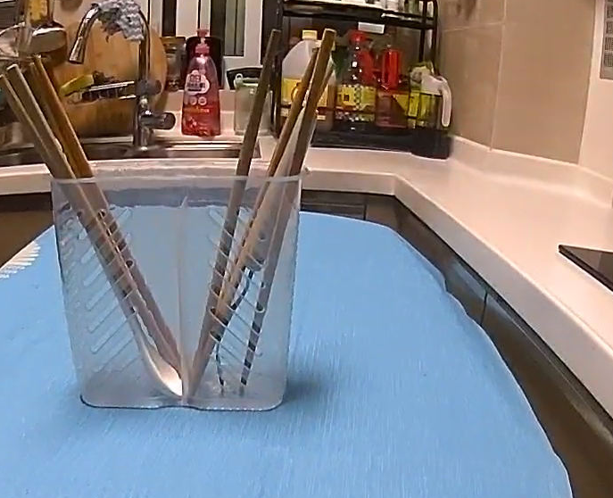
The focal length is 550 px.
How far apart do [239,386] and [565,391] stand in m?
0.281

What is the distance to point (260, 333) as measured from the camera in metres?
0.338

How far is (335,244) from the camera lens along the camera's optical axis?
66.4 centimetres

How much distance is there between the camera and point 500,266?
1.765ft

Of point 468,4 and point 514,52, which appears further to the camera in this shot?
point 468,4

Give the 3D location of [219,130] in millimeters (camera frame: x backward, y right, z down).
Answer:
(-1395, -220, -312)

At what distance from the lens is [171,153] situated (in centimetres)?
128.0

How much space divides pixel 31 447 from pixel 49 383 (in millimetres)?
74

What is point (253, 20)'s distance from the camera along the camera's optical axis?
1472 mm

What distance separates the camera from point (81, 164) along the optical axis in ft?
1.034

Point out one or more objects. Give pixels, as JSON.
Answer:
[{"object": "clear ribbed plastic holder", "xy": [179, 290]}]

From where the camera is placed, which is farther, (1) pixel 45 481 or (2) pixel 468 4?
(2) pixel 468 4

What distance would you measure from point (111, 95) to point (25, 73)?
3.381ft

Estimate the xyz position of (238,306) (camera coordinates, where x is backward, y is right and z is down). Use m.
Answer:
(-0.331, -0.041, 0.035)

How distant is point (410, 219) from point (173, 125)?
30.56 inches

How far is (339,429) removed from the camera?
0.330m

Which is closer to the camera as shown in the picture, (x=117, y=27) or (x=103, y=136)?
(x=117, y=27)

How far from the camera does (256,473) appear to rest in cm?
28.5
